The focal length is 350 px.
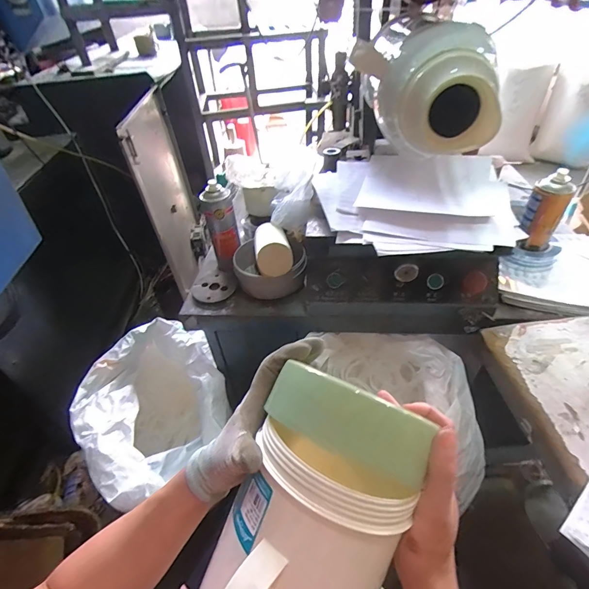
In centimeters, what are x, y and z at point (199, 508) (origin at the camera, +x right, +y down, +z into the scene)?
(-9.6, 21.5, 35.0)

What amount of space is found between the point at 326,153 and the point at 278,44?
105.6cm

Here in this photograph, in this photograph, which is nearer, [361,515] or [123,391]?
[361,515]

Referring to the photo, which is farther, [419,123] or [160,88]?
[160,88]

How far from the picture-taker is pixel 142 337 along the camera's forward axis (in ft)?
2.784

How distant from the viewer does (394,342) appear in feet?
2.287

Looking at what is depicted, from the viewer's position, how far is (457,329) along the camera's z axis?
67.5cm

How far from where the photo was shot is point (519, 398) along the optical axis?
50.2cm

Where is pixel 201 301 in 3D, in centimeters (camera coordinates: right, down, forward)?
(-20.0, 1.4, 74.6)

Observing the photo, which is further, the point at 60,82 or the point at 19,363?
the point at 60,82

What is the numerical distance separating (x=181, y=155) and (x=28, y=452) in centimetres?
117.7

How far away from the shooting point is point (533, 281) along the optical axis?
27.70 inches

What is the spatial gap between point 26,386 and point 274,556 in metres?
1.031

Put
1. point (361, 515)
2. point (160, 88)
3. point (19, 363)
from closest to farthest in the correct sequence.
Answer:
point (361, 515) → point (19, 363) → point (160, 88)

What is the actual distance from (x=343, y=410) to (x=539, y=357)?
0.407 metres

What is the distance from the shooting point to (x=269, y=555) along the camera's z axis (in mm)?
248

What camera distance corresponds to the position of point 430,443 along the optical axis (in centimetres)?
27.6

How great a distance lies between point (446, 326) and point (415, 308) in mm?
78

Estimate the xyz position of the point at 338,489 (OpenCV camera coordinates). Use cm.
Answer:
(3.2, 13.9, 24.7)

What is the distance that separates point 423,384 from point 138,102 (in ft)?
3.735

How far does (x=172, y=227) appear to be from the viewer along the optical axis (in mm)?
1344

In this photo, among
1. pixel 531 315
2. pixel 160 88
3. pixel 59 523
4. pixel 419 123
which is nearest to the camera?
pixel 419 123

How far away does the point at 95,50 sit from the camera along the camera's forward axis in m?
1.562
